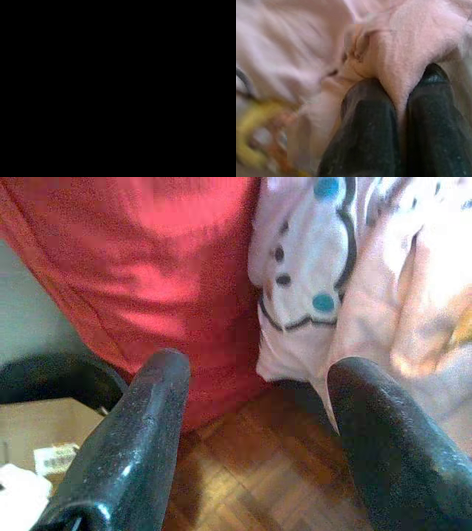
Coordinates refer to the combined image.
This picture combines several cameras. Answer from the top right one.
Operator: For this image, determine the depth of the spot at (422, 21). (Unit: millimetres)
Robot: 88 mm.
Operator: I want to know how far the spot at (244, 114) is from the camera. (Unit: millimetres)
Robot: 207 mm.
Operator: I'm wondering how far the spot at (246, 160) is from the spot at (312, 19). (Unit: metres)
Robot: 0.109 m.
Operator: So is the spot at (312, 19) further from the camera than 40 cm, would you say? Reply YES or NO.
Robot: NO.
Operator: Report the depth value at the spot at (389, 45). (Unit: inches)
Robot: 3.2 in.
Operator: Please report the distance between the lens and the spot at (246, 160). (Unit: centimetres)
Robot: 20.5 cm.
